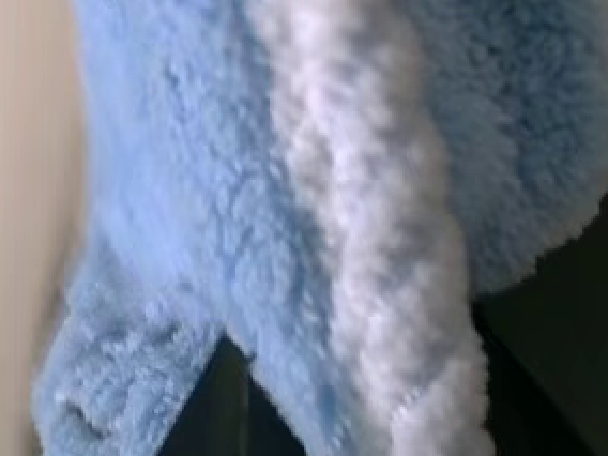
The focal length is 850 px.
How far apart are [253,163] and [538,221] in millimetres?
24

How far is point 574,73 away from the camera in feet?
0.22

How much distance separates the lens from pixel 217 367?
66 mm

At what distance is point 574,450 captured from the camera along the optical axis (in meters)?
0.07

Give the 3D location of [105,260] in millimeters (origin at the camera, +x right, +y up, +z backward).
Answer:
(-25, -4, -107)

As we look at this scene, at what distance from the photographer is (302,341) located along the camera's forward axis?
0.06m

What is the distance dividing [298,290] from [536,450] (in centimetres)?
2.1

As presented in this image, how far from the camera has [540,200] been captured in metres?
0.07

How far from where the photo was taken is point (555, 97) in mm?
66

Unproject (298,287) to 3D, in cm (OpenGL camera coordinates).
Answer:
(0.0, -0.4, -6.0)

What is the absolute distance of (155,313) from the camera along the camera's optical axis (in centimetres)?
9.9

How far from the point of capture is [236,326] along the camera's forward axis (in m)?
0.06

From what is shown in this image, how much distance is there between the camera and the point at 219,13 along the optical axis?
0.204 ft

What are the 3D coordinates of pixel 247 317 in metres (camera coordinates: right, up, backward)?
(-0.004, -0.007, -0.063)

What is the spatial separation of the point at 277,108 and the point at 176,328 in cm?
4.2

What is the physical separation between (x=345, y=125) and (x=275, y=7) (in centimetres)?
1.0
